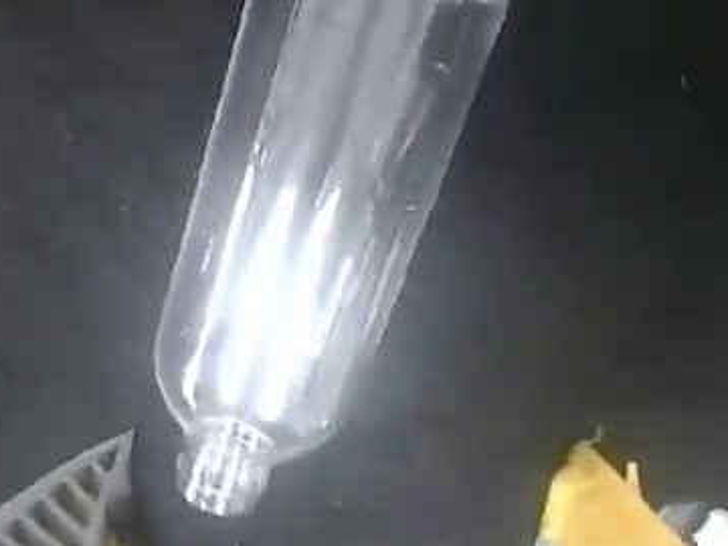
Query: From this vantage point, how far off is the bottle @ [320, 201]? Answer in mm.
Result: around 170mm
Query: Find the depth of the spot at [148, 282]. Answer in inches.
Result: around 8.0in
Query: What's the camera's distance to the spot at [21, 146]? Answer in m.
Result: around 0.192m
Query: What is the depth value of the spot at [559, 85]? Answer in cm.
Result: around 19.6cm
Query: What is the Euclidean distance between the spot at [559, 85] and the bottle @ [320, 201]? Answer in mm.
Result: around 59mm
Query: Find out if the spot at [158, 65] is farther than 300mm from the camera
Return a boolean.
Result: false
